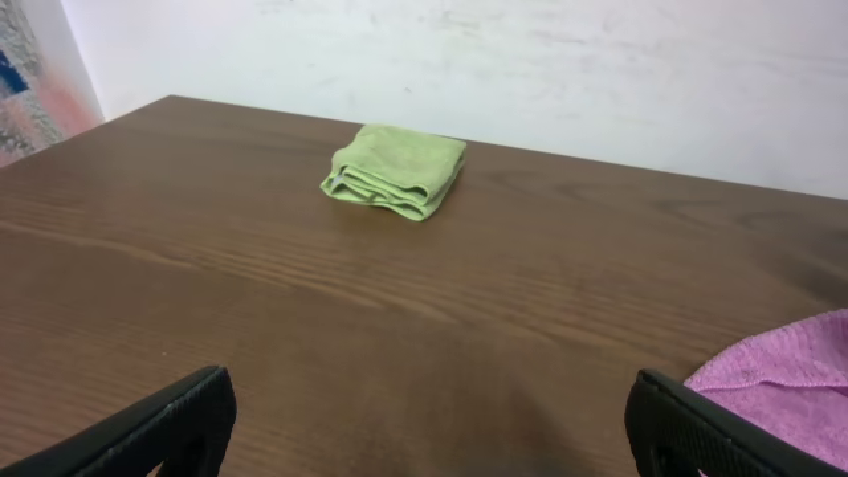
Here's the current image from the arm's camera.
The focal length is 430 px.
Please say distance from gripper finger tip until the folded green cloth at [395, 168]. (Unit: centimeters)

38

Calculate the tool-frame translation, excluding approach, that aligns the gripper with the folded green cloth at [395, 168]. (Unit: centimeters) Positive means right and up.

-3, -6

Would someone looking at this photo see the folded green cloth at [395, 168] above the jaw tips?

yes

